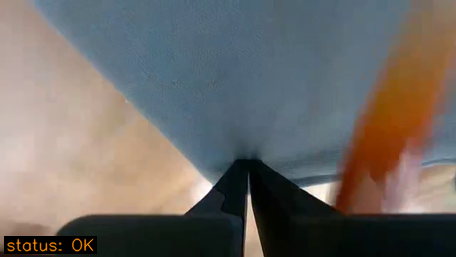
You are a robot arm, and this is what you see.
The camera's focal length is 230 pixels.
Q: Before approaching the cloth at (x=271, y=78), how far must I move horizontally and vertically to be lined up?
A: right by 7 millimetres, then up by 43 millimetres
